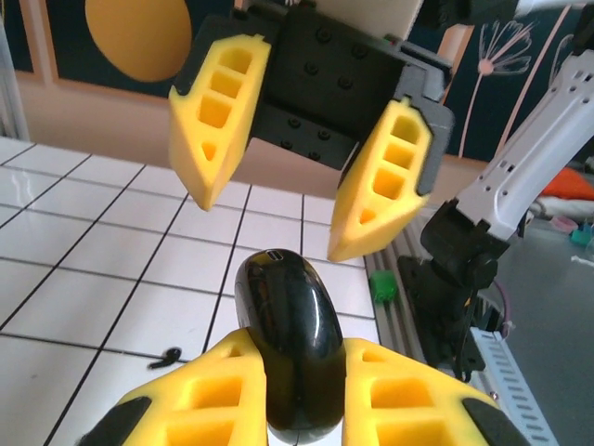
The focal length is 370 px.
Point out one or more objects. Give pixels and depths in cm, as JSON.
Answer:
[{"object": "case", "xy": [289, 345], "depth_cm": 7.6}]

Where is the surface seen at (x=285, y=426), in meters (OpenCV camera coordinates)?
(-0.002, 0.043, 0.077)

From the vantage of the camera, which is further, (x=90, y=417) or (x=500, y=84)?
(x=500, y=84)

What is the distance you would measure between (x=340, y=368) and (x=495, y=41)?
71.2 cm

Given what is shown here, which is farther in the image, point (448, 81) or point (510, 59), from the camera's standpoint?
point (510, 59)

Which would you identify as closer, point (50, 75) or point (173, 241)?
point (173, 241)

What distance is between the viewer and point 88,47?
25.14 inches

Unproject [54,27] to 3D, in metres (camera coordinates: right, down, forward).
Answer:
(-0.413, -0.338, 0.623)

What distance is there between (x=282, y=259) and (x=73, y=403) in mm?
330

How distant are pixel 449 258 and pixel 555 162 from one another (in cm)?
14.3

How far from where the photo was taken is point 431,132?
14.0 centimetres

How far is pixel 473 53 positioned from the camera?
24.48 inches

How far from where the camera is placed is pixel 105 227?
517 millimetres

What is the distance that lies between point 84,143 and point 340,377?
0.807 meters

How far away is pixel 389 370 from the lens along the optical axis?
0.072 m

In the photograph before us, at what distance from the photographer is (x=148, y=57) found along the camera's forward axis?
0.645 metres

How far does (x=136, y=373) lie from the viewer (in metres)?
0.350

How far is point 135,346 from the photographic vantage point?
0.373m
